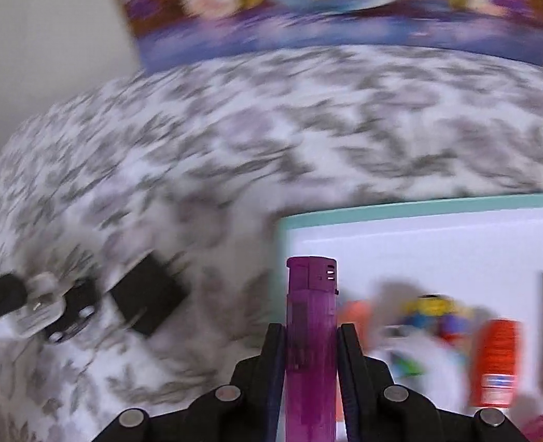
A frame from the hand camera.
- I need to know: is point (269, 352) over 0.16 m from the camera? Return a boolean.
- False
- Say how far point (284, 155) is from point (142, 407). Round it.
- I get 0.23 m.
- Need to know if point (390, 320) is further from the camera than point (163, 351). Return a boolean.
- False
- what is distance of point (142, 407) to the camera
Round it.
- Looks like 0.19 m.
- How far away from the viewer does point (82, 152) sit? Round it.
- It's roughly 0.39 m from the lens.
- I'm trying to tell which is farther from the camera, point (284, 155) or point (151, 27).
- point (151, 27)
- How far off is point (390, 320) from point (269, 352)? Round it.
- Somewhere around 0.11 m.
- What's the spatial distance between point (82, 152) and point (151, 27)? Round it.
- About 0.20 m.
